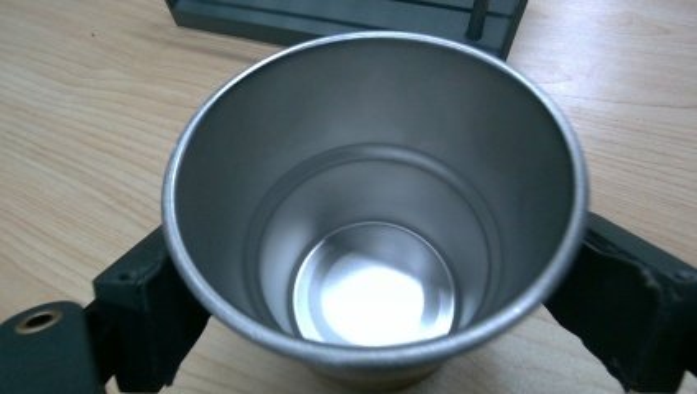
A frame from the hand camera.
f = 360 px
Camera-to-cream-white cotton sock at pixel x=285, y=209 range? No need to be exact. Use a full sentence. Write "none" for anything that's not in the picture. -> none
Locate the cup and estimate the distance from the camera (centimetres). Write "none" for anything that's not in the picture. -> x=373, y=204, 12 cm
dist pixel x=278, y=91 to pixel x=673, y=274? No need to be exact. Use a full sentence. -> The straight-line distance between pixel x=278, y=91 and pixel x=673, y=274 is 9 cm.
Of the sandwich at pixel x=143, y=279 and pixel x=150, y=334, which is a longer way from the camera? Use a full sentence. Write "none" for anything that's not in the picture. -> none
